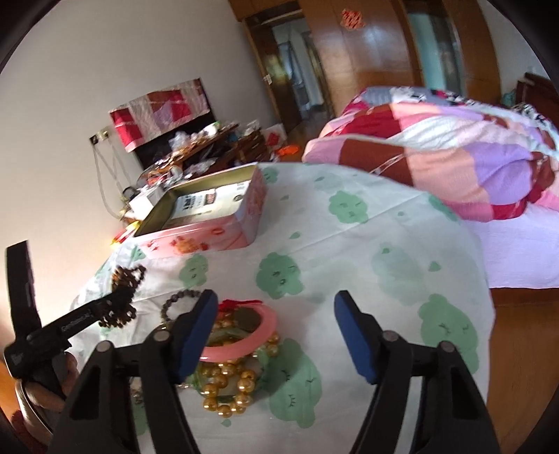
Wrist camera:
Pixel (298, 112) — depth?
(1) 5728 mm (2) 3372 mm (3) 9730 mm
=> 2
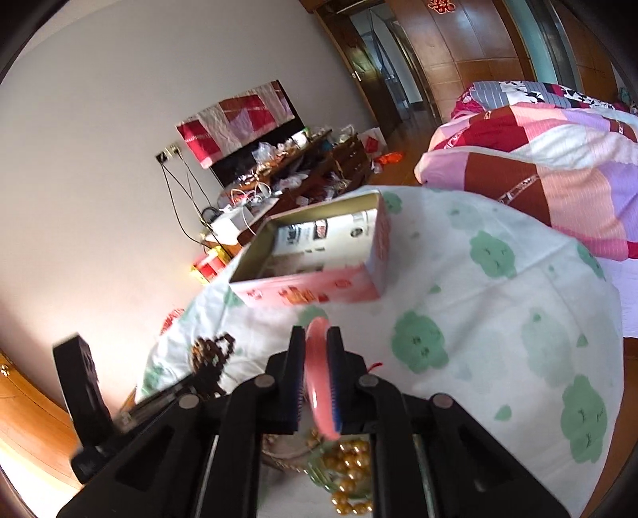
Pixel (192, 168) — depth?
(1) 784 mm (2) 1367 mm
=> 2
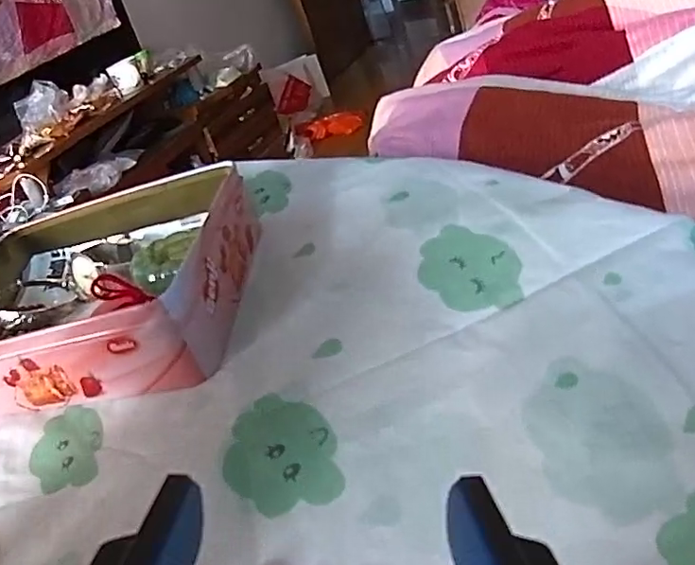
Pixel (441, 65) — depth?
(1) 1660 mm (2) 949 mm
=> 2
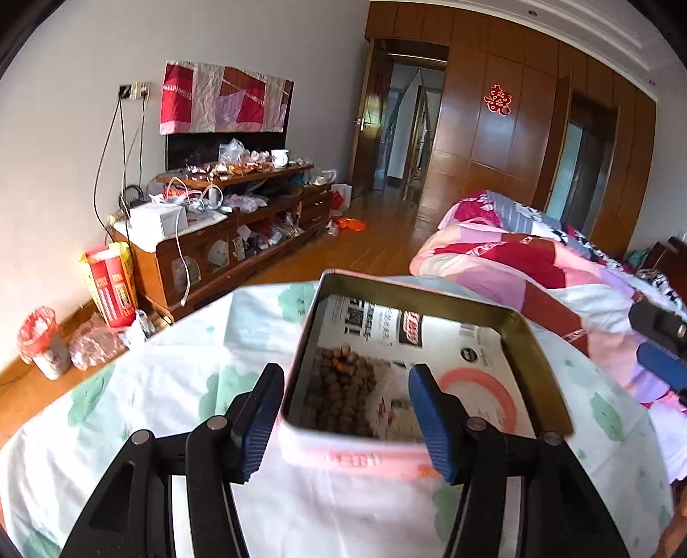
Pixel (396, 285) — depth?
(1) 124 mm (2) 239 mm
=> 2
